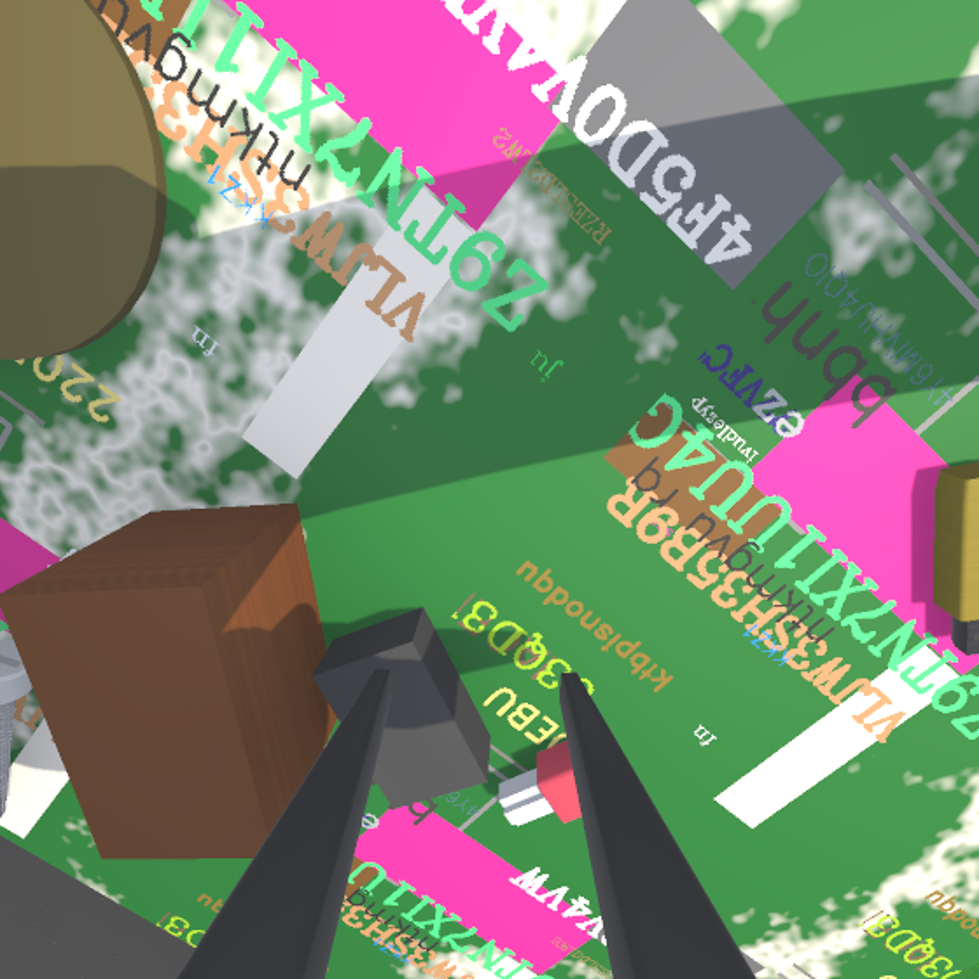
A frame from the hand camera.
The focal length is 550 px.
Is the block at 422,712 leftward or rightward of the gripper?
Left.

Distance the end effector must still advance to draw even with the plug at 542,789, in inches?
Approximately 0.3 in.

